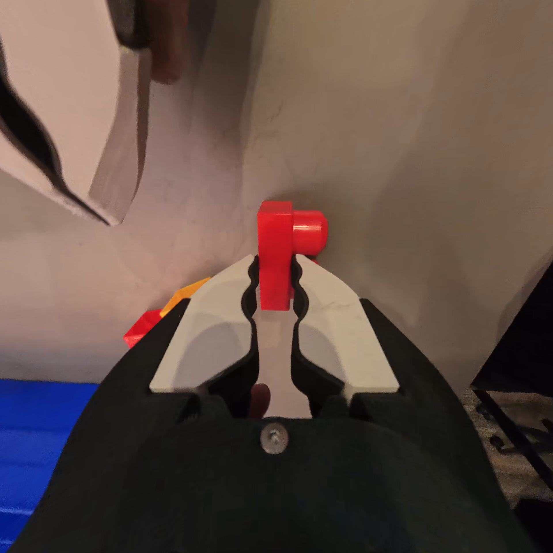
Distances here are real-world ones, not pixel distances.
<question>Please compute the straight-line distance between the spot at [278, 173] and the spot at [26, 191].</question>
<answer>Roughly 166 mm in a straight line.</answer>
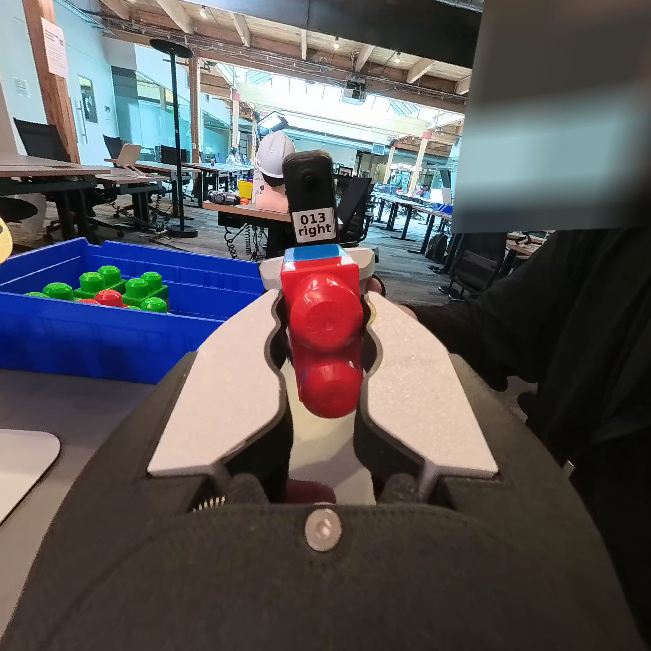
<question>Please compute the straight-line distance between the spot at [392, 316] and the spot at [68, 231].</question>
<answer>Roughly 3439 mm in a straight line.</answer>
